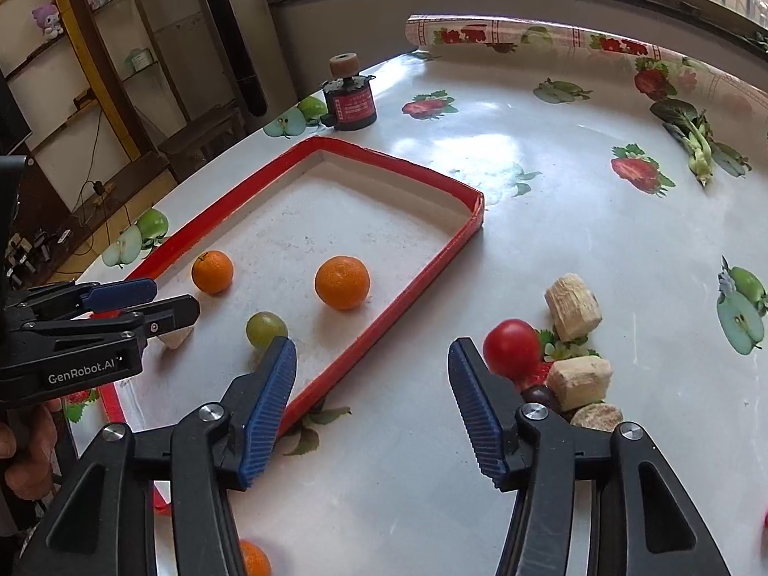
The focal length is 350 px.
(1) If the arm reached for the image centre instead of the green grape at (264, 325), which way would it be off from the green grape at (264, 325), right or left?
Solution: right
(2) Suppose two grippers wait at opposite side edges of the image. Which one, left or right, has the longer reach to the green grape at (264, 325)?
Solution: right
